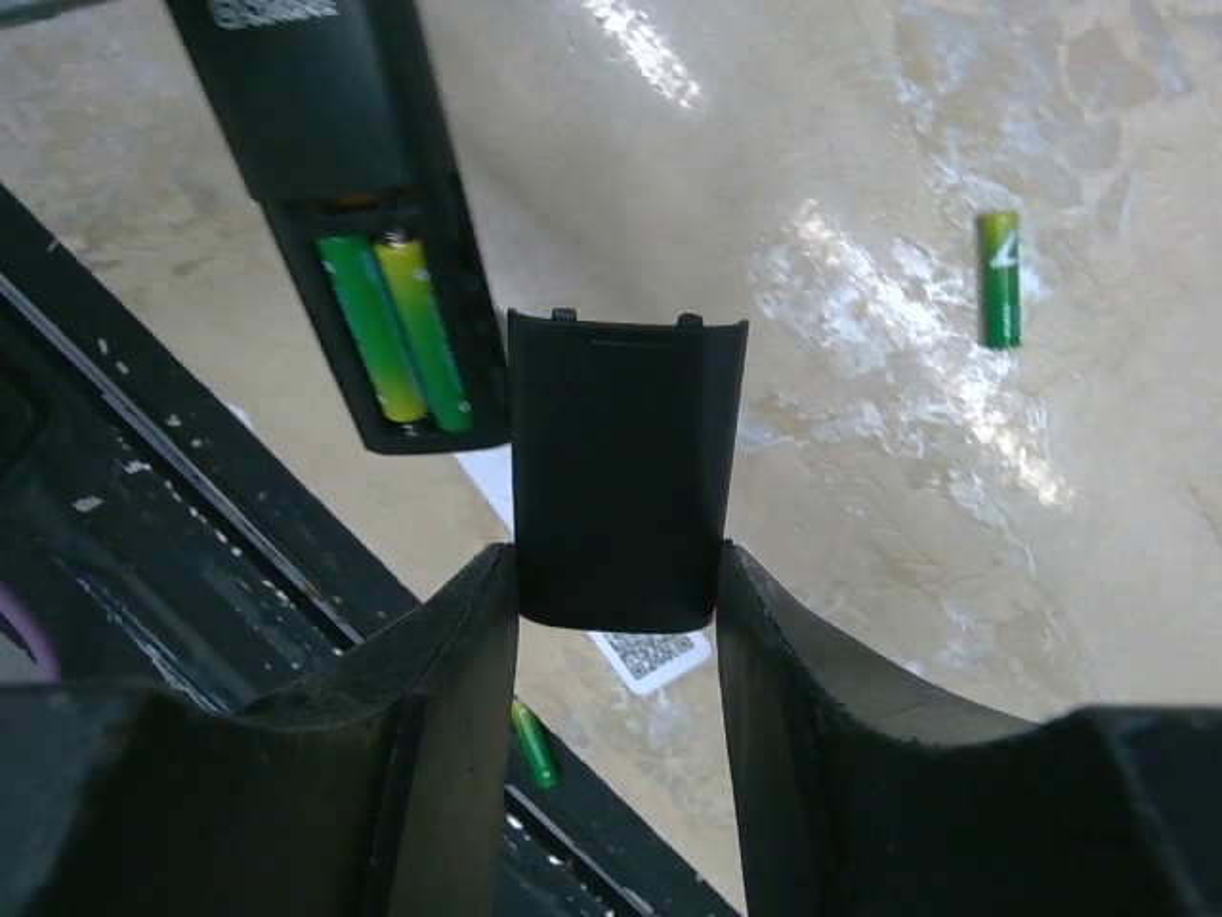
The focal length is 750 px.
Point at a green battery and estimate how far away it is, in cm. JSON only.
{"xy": [401, 256], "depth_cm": 13.9}
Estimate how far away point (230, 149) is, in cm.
12.8
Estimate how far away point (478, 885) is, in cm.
9.6
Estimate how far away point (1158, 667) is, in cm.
26.6
